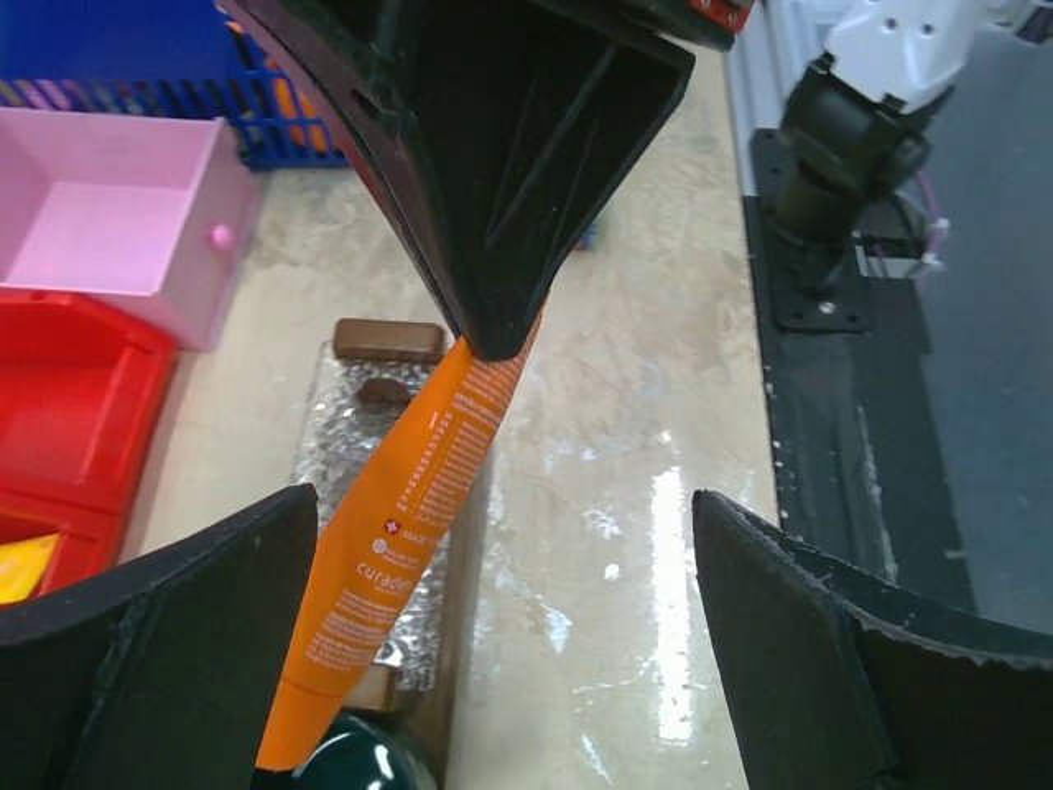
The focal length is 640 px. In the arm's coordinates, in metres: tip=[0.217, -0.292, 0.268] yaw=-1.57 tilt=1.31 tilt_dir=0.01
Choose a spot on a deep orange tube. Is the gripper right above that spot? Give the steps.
Deep orange tube: pixel (385, 530)
Where the gripper would land: (525, 639)
Error right in the picture ≈ -0.030 m
Error up in the picture ≈ -0.002 m
Picture right, in the arm's axes = (cos(yaw), sin(yaw)) = (cos(-1.57), sin(-1.57)) = (0.001, -1.000)
Picture up, in the arm's axes = (-sin(yaw), cos(yaw)) = (1.000, 0.001)
Move = error right * picture right + error up * picture up = -0.030 * (0.001, -1.000) + (-0.002) * (1.000, 0.001) = (-0.002, 0.030) m
Goal = tip + move = (0.217, -0.292) + (-0.002, 0.030) = (0.215, -0.262) m
Distance to move = sqrt((-0.002)^2 + 0.030^2) = 0.030 m
Lined up (within 0.02 m)? 0.030 >= 0.02, so no
